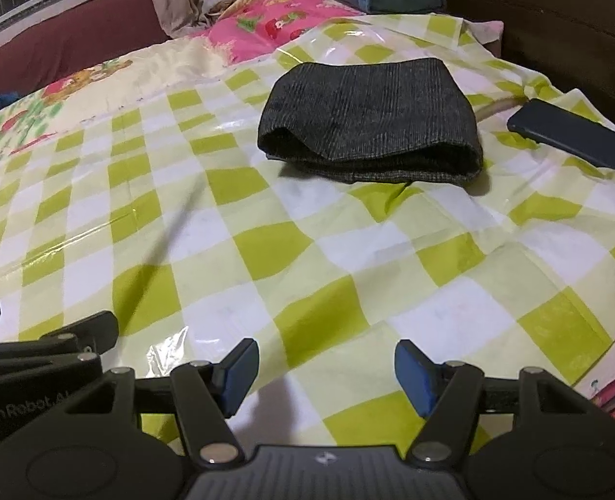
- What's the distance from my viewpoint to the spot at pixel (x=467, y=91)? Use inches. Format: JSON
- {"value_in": 17.3}
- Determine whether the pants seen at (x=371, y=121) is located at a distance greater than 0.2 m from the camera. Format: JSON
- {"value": true}
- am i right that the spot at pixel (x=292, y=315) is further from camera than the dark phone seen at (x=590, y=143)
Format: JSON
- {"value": false}
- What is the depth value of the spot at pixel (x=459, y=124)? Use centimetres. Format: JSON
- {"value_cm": 30.2}
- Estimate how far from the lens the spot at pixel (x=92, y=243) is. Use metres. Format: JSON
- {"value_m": 0.299}
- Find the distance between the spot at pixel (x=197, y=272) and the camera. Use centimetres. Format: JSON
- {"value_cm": 26.5}
